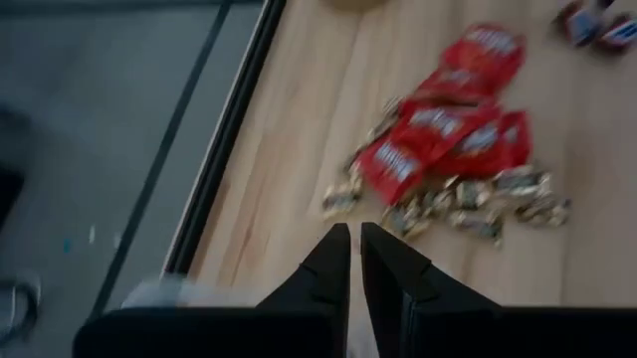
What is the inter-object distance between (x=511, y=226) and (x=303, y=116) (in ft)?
0.893

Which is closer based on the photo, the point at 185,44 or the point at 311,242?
the point at 311,242

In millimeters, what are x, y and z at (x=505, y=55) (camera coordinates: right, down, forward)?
(208, -143, 361)

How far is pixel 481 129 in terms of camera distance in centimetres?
30.8

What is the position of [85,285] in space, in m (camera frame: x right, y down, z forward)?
(-1.117, 0.493, 1.512)

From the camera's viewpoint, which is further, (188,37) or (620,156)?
(188,37)

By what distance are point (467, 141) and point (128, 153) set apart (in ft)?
6.003

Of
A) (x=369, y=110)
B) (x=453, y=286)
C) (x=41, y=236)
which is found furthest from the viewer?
(x=41, y=236)

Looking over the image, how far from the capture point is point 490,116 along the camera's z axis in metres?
0.310

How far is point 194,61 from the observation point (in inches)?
71.02

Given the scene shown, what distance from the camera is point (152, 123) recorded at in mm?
1733

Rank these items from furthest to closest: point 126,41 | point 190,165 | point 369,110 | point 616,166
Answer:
point 126,41
point 190,165
point 369,110
point 616,166

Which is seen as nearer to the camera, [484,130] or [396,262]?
[396,262]

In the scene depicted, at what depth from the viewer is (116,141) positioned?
1.775 m

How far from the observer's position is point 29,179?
1.885 meters

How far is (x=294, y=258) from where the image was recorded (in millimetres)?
366

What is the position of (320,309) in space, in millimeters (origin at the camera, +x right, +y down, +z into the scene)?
(0, 15, 37)

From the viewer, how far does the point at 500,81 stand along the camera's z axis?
357mm

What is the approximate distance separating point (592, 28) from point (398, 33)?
0.209 meters

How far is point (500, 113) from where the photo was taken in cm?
31.3

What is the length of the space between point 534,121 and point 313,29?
0.320 m

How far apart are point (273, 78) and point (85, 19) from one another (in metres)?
2.653

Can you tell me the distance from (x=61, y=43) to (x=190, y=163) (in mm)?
1683
